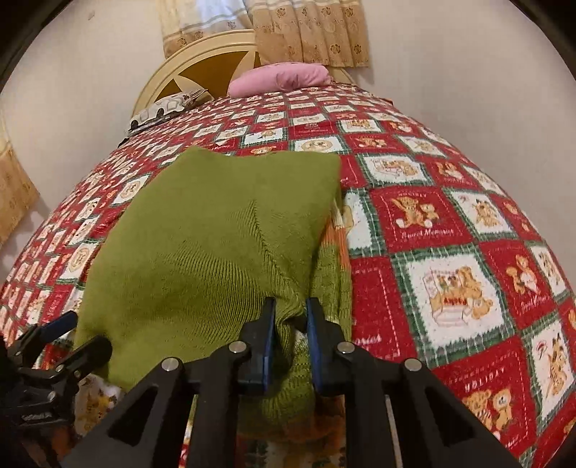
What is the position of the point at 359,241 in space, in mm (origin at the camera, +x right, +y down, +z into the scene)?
(56, -6, 176)

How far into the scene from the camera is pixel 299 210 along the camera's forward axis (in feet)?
0.463

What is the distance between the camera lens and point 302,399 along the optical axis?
0.279 ft

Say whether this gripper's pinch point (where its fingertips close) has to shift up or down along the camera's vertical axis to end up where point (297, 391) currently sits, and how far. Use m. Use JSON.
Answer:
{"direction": "down", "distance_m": 0.029}

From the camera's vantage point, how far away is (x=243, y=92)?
3.020 ft

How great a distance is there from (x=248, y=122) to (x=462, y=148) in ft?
4.690

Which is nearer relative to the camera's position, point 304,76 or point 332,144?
point 332,144

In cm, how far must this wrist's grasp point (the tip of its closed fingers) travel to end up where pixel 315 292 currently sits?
1.9

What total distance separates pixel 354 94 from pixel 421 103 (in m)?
1.159

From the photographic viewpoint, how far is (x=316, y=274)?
12.9 cm

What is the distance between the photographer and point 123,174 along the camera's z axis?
1.544ft

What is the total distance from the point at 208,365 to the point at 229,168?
19.3 centimetres

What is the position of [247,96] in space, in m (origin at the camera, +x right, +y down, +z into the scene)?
(-0.221, -0.788, 0.934)

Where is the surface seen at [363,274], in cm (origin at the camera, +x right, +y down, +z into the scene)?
(5.3, 1.9, 15.2)

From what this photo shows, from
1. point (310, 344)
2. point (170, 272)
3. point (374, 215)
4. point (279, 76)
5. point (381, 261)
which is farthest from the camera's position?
point (279, 76)

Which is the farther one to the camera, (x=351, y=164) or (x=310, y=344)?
(x=351, y=164)

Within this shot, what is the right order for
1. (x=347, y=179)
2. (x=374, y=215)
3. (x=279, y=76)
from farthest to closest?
1. (x=279, y=76)
2. (x=347, y=179)
3. (x=374, y=215)

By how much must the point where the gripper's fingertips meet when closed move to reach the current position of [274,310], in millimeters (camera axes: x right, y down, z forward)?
(-8, -8, -30)

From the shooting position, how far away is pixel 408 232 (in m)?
0.175

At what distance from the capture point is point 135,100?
3.941 ft

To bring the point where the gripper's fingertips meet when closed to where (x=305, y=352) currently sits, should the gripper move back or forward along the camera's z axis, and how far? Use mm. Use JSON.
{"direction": "back", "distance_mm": 29}

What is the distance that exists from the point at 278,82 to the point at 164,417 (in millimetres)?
1230

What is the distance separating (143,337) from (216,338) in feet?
0.174

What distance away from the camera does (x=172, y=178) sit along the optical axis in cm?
19.4

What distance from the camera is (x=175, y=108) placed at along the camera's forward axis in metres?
1.041

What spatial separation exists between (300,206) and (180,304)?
9.7 centimetres

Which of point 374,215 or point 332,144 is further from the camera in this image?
point 332,144
